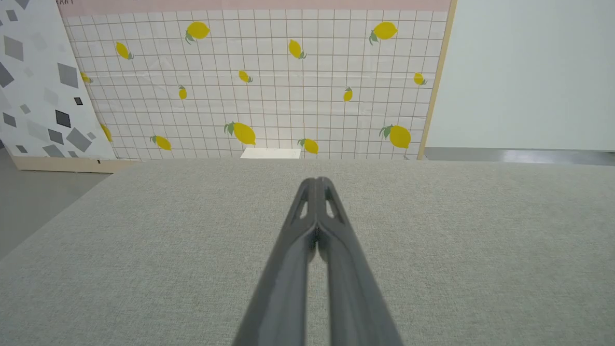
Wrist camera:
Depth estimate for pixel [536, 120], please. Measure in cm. That's 109.8 cm.
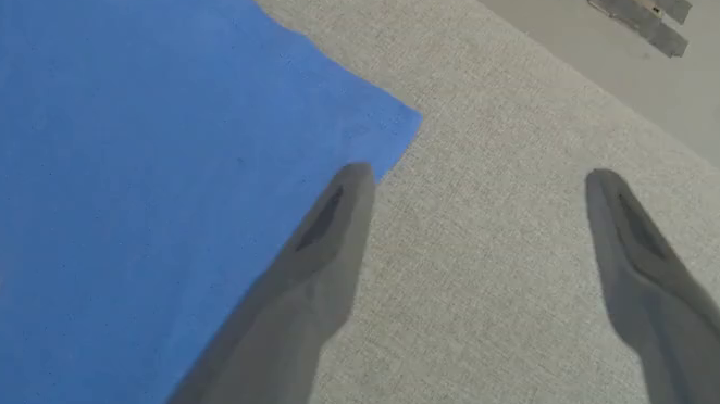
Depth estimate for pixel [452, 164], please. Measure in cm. That's 29.9 cm.
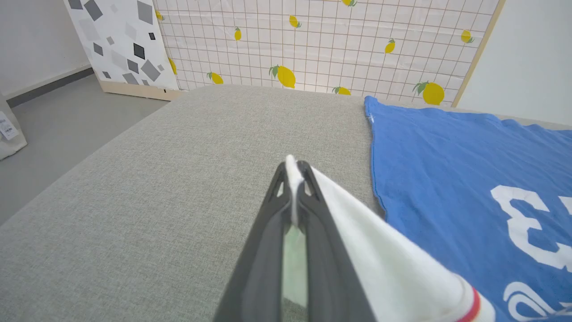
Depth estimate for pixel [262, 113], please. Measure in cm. That's 37.1 cm.
